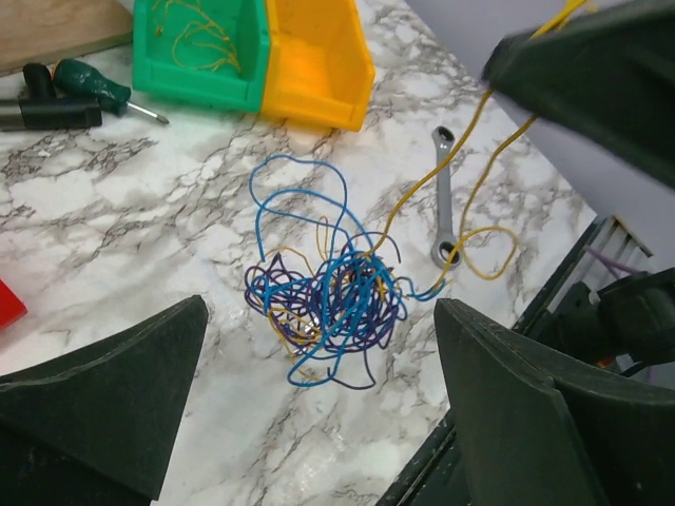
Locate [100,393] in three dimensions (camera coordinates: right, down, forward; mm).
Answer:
(-48, 27, 81)

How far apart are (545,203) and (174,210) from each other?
0.534 meters

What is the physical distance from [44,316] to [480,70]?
0.725 meters

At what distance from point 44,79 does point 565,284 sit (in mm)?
631

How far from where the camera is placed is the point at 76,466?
7.4 cm

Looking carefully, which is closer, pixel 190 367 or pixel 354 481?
pixel 190 367

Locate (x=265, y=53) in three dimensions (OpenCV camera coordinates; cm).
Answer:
(-7.4, -20.3, 40.7)

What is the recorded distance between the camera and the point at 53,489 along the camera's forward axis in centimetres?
7.0

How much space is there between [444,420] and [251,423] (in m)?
0.184

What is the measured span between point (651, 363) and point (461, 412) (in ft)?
1.317

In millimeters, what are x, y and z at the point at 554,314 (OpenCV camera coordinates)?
(272, 72, 523)

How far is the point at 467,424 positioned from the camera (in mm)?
115

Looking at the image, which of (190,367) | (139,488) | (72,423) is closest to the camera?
(72,423)

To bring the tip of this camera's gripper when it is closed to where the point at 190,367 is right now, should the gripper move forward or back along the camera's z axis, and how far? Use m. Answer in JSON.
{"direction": "back", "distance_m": 0.019}

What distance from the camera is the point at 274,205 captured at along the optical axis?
420mm

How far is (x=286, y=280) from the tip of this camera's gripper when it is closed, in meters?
0.242

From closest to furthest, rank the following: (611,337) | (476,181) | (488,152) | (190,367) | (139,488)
(139,488) → (190,367) → (611,337) → (476,181) → (488,152)

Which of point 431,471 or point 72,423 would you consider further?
point 431,471

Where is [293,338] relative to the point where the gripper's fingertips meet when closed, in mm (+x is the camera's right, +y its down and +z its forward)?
(-34, 51, 208)

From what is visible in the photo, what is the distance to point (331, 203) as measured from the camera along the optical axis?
0.451m

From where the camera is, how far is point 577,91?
0.123 m

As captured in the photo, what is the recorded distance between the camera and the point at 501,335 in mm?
104

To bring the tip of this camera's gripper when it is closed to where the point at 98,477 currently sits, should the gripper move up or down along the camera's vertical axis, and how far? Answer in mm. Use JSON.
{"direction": "down", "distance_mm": 25}

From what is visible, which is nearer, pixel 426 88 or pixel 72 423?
pixel 72 423

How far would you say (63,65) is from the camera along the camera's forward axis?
354 mm

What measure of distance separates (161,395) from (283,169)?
1.185 ft

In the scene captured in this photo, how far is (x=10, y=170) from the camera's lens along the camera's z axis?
327 mm
